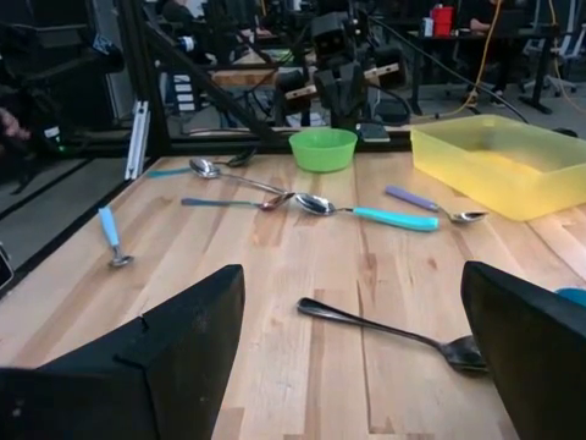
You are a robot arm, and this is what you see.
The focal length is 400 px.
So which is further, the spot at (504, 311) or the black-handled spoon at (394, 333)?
the black-handled spoon at (394, 333)
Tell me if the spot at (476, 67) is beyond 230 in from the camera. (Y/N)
N
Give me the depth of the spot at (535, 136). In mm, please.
around 627 mm
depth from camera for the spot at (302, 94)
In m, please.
around 0.601 m
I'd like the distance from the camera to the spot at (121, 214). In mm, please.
around 585 mm
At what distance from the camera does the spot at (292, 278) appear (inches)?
around 16.7 in
